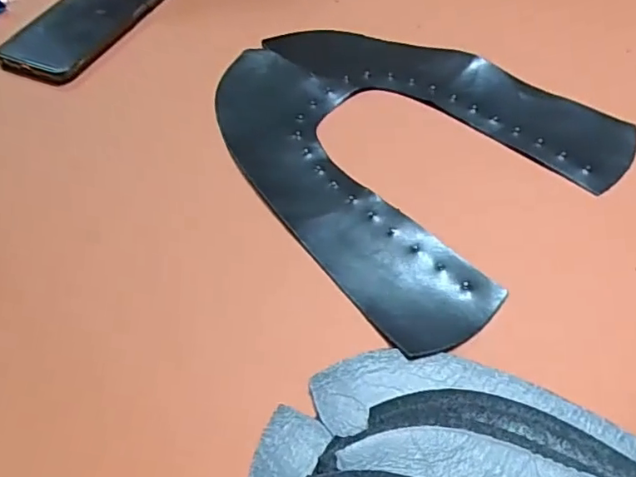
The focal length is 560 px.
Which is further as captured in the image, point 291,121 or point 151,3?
point 151,3

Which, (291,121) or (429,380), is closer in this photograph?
(429,380)

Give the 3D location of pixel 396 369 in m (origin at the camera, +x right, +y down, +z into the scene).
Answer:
(0.040, 0.066, 0.284)

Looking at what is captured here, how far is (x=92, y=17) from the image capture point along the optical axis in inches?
19.36

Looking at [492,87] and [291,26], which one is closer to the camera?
[492,87]

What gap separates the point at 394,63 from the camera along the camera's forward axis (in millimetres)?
433

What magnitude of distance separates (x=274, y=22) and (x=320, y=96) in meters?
0.119

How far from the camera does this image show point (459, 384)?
10.93 inches

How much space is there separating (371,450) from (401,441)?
0.014 meters

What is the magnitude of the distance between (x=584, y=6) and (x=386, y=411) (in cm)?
38.3

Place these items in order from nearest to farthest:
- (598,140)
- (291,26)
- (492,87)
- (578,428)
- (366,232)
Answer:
(578,428) < (366,232) < (598,140) < (492,87) < (291,26)

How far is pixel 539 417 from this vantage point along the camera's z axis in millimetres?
263

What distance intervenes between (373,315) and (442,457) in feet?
0.269

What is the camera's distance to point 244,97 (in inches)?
16.38

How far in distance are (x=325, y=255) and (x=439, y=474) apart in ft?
0.439

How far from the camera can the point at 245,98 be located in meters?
0.416

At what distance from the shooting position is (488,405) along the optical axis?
0.266 meters

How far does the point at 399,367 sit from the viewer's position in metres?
0.284

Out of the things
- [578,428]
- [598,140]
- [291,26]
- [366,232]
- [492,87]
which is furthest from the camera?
[291,26]

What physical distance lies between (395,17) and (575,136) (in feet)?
0.618

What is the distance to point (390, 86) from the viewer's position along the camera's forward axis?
41.7 centimetres

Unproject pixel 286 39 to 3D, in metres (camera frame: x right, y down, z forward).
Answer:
(-0.026, -0.165, 0.460)

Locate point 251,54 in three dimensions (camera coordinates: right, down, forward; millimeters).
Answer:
(-54, -151, 456)
